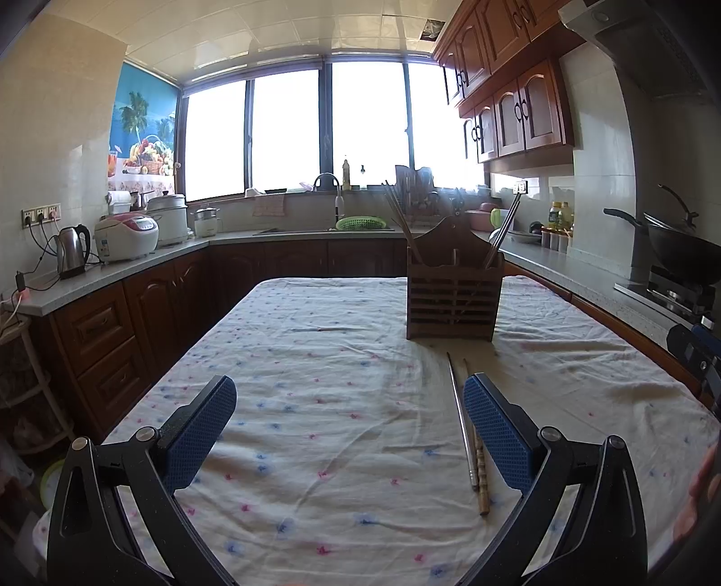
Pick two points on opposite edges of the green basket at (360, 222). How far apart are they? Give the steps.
True size ≈ 29.0 cm
Opposite edges: (336, 223), (386, 223)
Apparent size = 386 - 336 = 50 px
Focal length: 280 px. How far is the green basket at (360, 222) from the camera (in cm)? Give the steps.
Distance from the camera = focal length · true size / apparent size = 280 · 29.0 / 50 = 162.4 cm
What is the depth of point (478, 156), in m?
1.54
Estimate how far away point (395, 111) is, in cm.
184.9
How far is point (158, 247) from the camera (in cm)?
131.3
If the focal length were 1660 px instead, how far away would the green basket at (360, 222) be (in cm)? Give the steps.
Distance from the camera = focal length · true size / apparent size = 1660 · 29.0 / 50 = 962.8 cm
